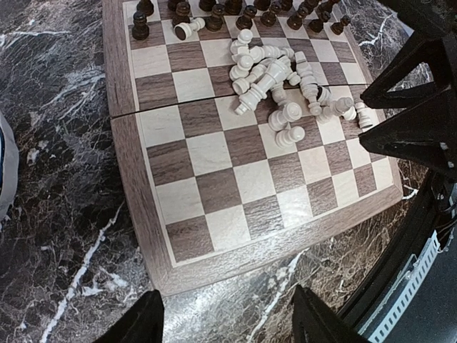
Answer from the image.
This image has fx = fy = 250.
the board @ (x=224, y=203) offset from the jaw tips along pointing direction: 9.9 centimetres
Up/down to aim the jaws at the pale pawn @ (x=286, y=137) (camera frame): Up
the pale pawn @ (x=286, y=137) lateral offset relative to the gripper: Right 4.9 centimetres
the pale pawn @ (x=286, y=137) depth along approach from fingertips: 12.5 centimetres
